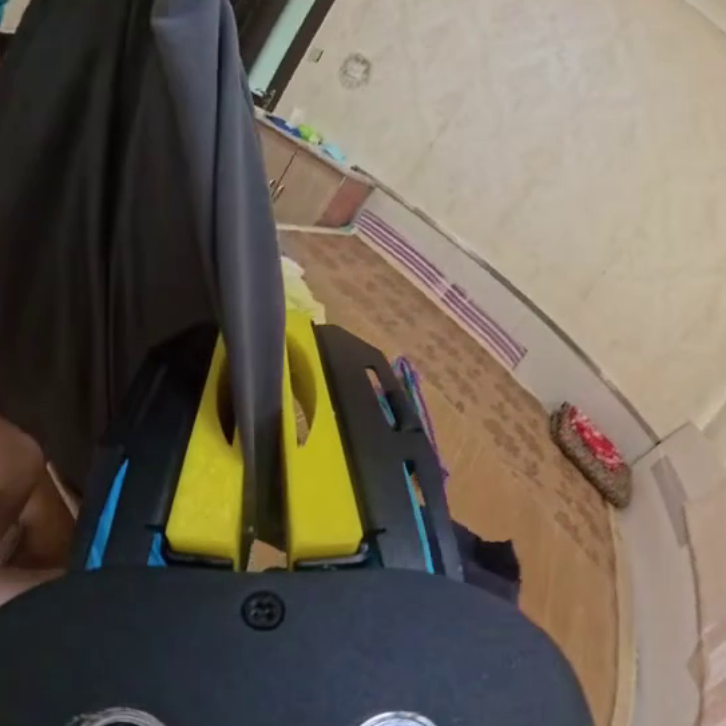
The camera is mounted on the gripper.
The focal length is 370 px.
Need the camera-distance difference: the point at (389,98) minus the point at (310,459). (Unit: m)

Depth difference is 2.07 meters.

Between the point at (562,99) and the point at (407,87), which is nearer the lens?

I'd say the point at (562,99).

If I'm looking through this camera, how far away is the point at (542,322) in m?

Somewhere near 2.19 meters.

how far is it the point at (472,326) to the point at (389,98)
(Unit: m)

~1.59 meters

